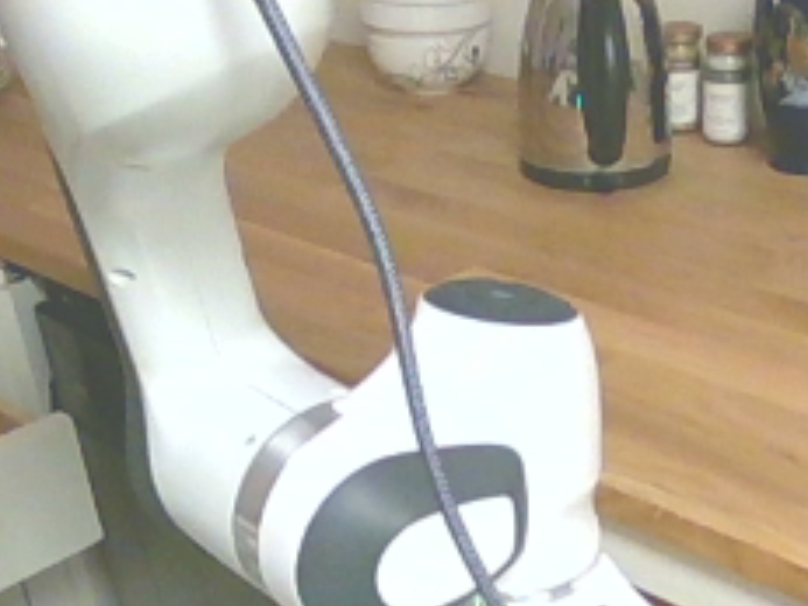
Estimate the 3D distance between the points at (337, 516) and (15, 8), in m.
0.208
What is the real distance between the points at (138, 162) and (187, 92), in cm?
5.0
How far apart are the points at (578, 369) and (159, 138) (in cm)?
21.4
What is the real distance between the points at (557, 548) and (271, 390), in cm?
14.6
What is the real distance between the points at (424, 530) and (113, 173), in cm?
17.5
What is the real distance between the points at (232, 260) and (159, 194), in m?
0.058
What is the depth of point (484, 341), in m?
0.569
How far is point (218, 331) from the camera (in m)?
0.594
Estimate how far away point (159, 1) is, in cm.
40.2
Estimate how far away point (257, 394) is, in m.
0.587
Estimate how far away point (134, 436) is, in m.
0.610
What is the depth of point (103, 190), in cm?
50.7
